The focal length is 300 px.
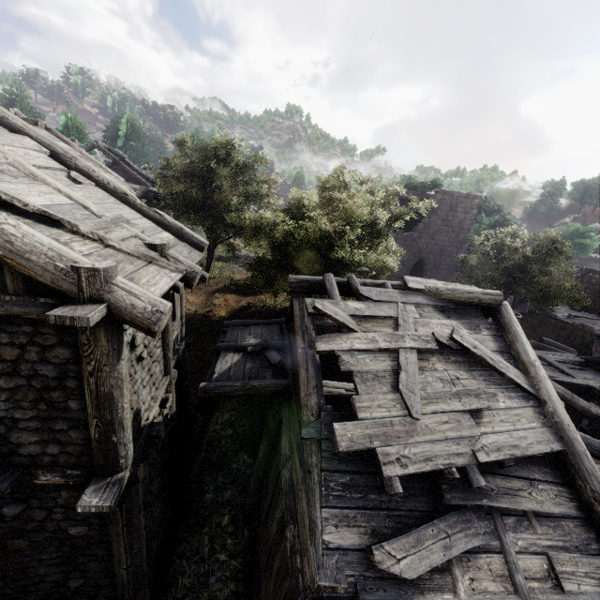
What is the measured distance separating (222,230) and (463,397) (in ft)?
51.0

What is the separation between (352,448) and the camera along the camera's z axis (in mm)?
4227

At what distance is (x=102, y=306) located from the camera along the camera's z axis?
406 centimetres

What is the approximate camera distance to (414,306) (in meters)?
6.68

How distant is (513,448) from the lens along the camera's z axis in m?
4.94

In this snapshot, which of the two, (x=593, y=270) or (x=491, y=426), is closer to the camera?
(x=491, y=426)

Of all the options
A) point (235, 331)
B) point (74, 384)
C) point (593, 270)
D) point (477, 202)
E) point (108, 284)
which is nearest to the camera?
point (108, 284)

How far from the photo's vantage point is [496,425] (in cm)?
520

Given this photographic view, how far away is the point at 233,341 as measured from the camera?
10.6m

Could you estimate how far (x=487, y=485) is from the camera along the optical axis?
468 cm

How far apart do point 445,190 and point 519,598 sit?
86.4 feet

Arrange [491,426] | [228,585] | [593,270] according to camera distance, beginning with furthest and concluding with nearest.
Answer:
[593,270], [228,585], [491,426]

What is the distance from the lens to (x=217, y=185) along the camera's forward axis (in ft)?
65.2

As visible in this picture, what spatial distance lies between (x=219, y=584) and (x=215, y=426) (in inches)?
186

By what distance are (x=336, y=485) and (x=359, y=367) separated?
179 cm

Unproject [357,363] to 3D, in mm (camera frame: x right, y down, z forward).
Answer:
(993, 1090, 5168)

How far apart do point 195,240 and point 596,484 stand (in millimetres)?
9864

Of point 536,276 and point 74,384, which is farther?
point 536,276

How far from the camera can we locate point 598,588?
165 inches

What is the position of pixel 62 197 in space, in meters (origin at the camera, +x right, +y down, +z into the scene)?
(-4.70, -2.03, 5.93)

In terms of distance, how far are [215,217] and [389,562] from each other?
17743 millimetres

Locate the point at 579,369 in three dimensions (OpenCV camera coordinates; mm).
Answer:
(11988, 2992, 12852)
